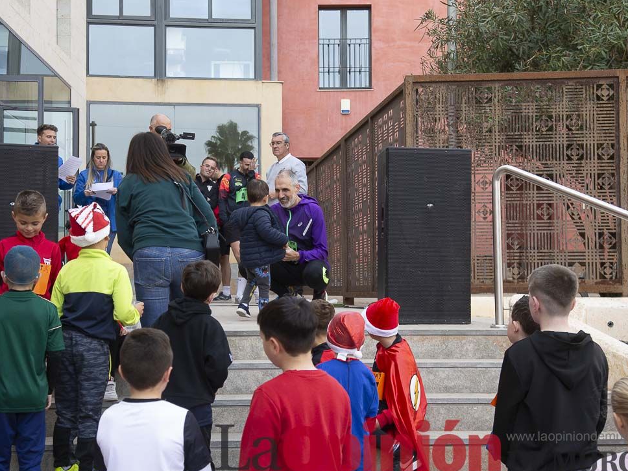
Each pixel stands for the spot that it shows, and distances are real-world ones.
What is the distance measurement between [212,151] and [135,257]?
48.4ft

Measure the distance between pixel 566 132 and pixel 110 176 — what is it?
4.64 meters

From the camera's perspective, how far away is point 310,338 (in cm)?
354

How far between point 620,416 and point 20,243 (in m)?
3.96

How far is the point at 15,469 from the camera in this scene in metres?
5.33

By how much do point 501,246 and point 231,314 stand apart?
2673 mm

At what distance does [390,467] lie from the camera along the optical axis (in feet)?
17.2

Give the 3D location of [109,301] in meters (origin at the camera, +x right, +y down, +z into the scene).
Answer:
(-1.19, 0.39, 5.21)

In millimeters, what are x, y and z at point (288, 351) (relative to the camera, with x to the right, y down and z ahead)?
(-100, 450, 3513)

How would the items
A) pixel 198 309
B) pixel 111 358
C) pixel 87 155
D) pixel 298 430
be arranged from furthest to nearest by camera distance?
pixel 87 155, pixel 111 358, pixel 198 309, pixel 298 430

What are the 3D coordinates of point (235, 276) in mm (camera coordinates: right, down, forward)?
(-1491, 779, 17031)

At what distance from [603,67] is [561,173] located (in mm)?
2244

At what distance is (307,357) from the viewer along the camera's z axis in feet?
11.6

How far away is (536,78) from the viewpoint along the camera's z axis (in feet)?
29.9

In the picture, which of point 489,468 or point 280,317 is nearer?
point 280,317

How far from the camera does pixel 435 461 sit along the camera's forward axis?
5432 mm

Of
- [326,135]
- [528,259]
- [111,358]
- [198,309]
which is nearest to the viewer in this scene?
[198,309]

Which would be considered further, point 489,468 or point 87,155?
point 87,155

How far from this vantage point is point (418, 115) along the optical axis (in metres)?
9.00

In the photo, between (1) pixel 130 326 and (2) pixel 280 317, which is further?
(1) pixel 130 326

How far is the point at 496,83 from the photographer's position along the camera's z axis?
9129 millimetres

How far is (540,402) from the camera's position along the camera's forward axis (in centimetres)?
368

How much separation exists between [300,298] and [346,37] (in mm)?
20835
